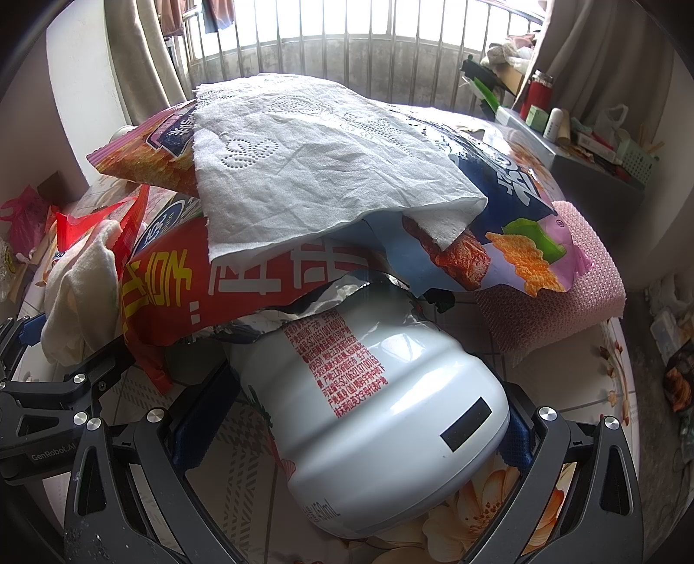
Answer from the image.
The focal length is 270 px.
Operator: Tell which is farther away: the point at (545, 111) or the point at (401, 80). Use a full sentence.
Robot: Of the pair the point at (545, 111) and the point at (401, 80), the one farther out is the point at (401, 80).
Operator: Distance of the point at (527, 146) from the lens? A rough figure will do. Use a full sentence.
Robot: The depth of the point at (527, 146) is 1 foot.
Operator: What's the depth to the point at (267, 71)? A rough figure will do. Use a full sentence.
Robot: From the lens, the point at (267, 71) is about 5 feet away.
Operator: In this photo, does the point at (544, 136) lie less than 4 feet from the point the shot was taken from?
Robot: yes
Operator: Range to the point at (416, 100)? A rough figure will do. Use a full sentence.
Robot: Along the camera's viewing axis, the point at (416, 100) is 5 feet out.
